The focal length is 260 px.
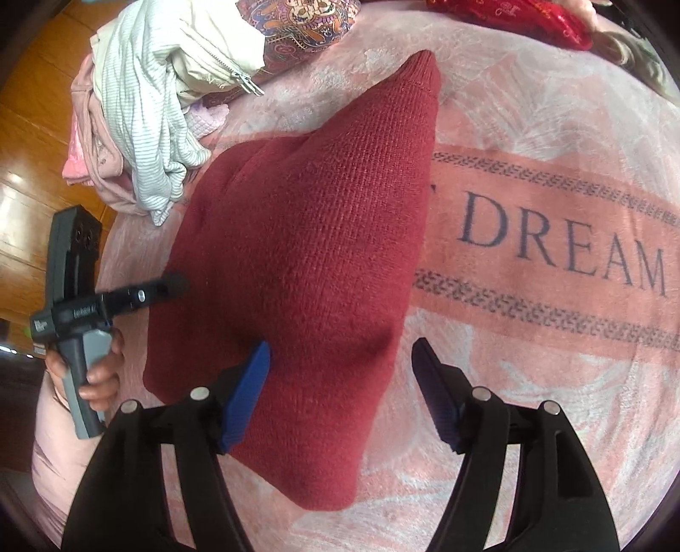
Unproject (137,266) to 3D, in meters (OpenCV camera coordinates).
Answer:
(-0.382, -0.022, 0.377)

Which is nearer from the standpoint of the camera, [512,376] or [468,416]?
[468,416]

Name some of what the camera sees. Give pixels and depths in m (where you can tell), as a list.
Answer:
- patterned cushion (297, 21)
- dark red knitted garment (306, 254): 0.119 m
- pink blanket (552, 361): 0.118 m
- wooden floor (30, 140)

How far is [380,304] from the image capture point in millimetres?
123

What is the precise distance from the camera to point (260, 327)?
0.13 metres

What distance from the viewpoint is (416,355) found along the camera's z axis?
0.349 ft

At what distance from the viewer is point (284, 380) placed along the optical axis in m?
0.12

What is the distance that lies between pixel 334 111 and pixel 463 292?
0.772ft

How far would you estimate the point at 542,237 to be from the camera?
0.14 metres

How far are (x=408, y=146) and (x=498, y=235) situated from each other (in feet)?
0.28

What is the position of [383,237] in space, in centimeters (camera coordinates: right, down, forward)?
(2.0, -1.9, 12.2)

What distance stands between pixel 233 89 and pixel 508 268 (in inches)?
17.74

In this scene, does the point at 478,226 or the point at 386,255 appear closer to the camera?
the point at 386,255

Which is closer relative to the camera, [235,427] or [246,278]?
[235,427]

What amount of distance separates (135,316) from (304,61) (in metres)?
0.52

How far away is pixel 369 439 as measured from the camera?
0.16 m

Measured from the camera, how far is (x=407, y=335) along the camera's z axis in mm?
164

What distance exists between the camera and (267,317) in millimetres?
126
